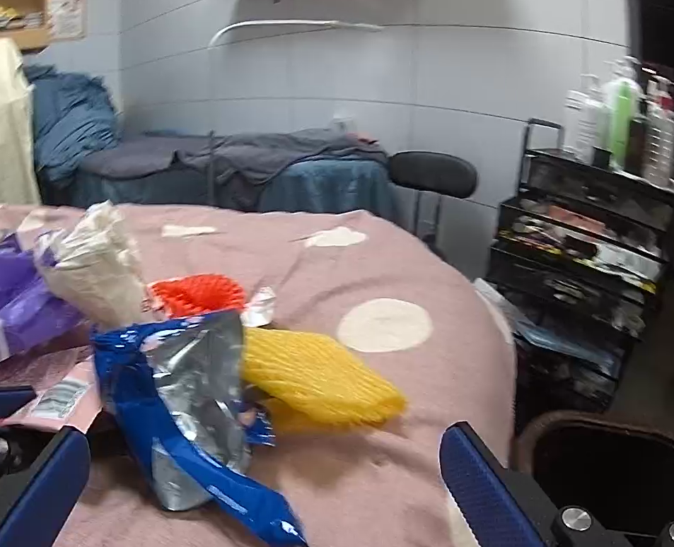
[request] Locate the torn blue foil wrapper with one point.
[reply] (186, 418)
[request] For the point at (402, 36) and the black bin at pixel (575, 425), whose distance to the camera is larger?
[reply] The point at (402, 36).
[request] Where in the image do you see a black shelf cart, and how far from the camera (in inches)?
[reply] (582, 248), 25.8 inches
